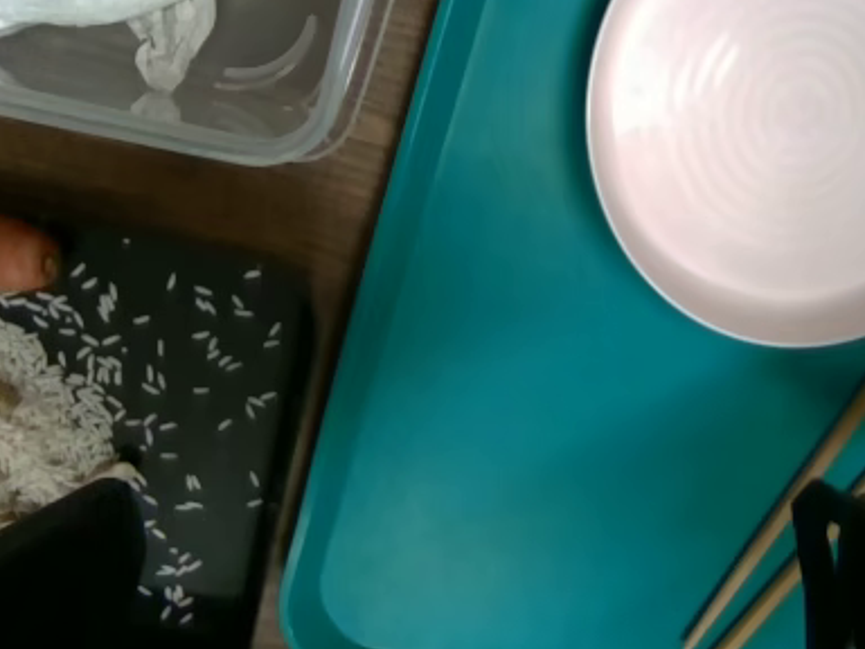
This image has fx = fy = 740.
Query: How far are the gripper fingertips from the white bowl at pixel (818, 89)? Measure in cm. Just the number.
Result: 25.8
